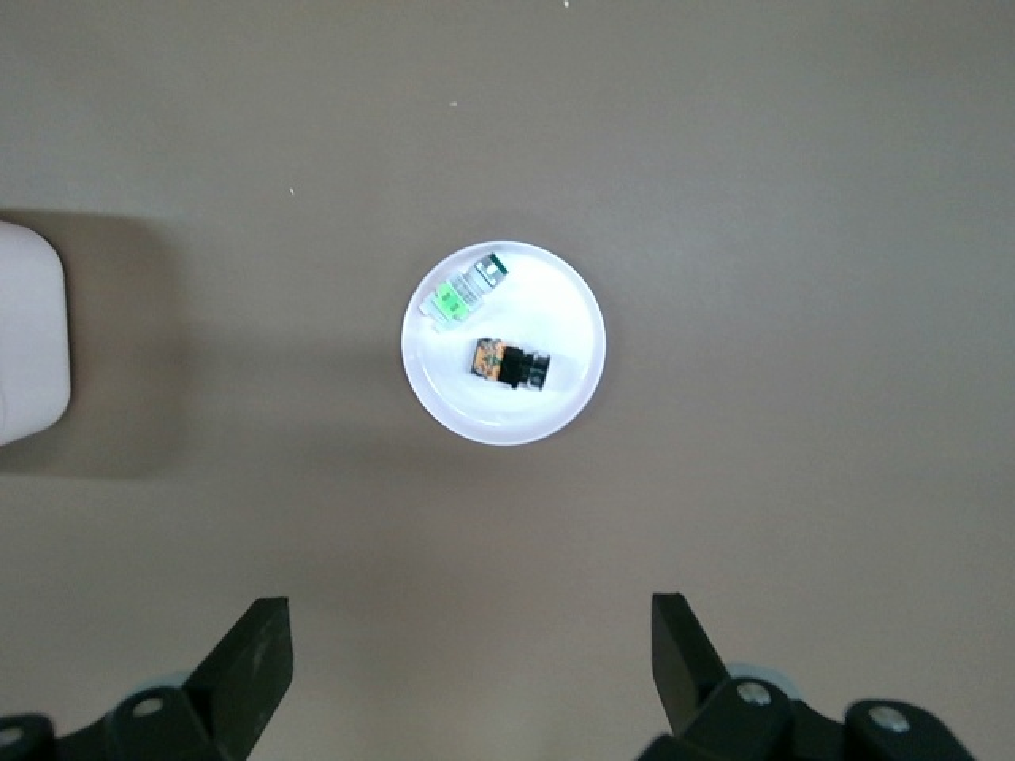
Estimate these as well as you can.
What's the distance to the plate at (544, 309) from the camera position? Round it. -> I'd say 56 centimetres.
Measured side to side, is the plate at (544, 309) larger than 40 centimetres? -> Nope.
